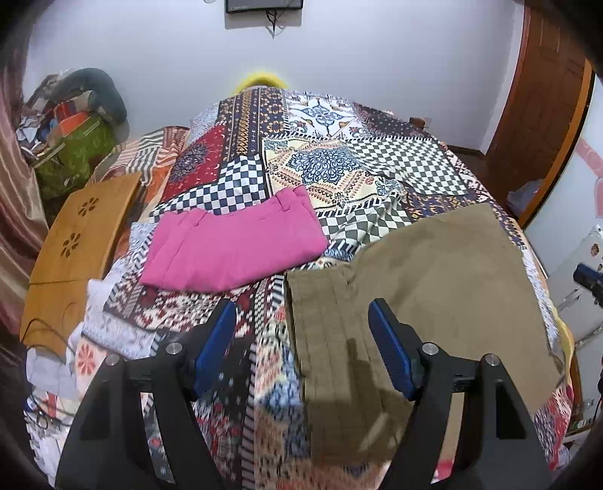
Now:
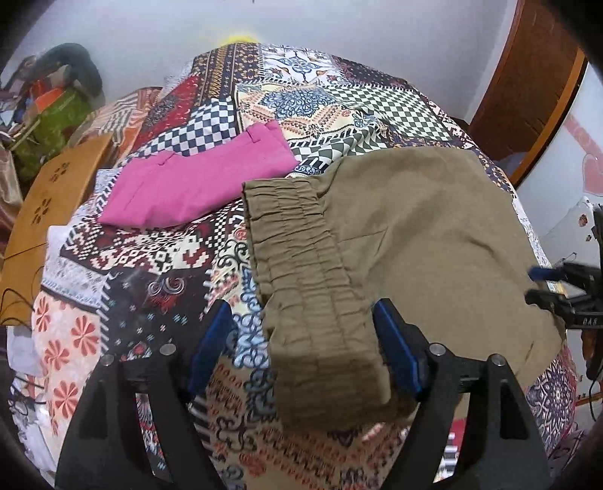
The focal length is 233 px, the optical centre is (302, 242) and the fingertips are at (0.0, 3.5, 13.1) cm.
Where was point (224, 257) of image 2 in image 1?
[267, 337]
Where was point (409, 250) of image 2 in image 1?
[425, 321]
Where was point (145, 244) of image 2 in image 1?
[187, 308]
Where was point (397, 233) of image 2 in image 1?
[415, 307]
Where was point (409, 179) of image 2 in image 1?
[427, 251]
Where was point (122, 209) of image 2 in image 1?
[162, 272]
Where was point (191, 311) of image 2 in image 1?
[237, 375]
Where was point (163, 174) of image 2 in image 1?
[199, 237]
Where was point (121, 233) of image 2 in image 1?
[163, 294]
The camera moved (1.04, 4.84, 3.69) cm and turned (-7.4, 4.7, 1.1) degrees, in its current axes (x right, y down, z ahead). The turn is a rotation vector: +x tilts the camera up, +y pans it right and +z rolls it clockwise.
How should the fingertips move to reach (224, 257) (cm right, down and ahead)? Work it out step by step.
Match in image 1: (267, 337)
Lens distortion: too large to triangulate
Depth ≈ 16.2 cm
Right of the camera ≈ -5.7 cm
Down from the camera ≈ 1.1 cm
Offset = (right, down, depth) - fingertips = (-5.7, 1.1, 16.2) - (0.0, 3.5, 13.1) = (-5.7, -2.4, 3.1) cm
Between the fingers? no
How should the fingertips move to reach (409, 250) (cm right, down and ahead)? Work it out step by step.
Match in image 1: (425, 321)
Lens distortion: too large to triangulate
Depth ≈ 15.7 cm
Right of the camera ≈ 7.8 cm
Down from the camera ≈ 0.5 cm
Offset = (right, down, depth) - fingertips = (7.8, 0.5, 15.7) - (0.0, 3.5, 13.1) = (7.8, -3.0, 2.6) cm
Between the fingers? no
